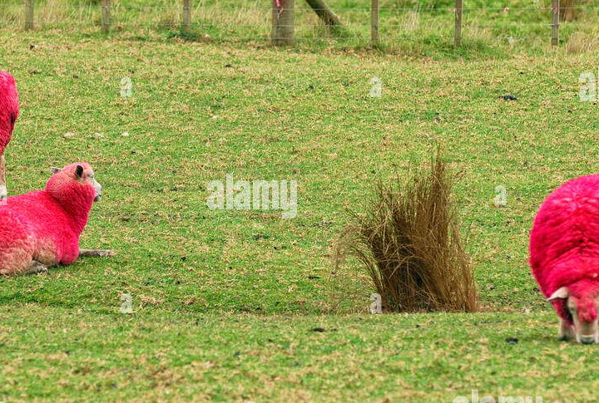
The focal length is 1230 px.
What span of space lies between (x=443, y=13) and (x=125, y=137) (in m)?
7.02

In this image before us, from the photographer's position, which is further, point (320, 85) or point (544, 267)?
point (320, 85)

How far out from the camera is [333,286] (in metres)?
8.28

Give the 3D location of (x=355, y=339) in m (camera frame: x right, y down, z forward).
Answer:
(0.30, 0.74, 6.62)

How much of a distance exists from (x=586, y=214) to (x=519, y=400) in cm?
157

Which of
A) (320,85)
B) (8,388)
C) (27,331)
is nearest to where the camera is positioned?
(8,388)

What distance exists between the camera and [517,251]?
922cm

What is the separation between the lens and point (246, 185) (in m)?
11.2

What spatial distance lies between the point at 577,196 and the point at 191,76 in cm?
839

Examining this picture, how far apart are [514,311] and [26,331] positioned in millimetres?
3120

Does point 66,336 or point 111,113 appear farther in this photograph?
point 111,113

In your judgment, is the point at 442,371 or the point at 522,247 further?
the point at 522,247

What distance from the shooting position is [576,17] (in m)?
17.7

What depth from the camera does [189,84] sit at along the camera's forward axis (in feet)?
47.0

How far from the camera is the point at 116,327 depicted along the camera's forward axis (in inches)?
275

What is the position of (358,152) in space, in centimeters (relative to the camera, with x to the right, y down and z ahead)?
(58, -48, 1211)

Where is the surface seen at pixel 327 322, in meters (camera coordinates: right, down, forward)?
(0.16, 0.72, 7.25)

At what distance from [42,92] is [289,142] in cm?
333

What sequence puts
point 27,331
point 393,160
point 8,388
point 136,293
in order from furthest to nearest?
point 393,160 > point 136,293 > point 27,331 > point 8,388

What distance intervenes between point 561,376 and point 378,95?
8.40m

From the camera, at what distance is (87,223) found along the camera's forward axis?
10064mm

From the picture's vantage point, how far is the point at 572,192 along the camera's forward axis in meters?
6.90

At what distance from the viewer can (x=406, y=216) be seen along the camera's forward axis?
26.0 feet
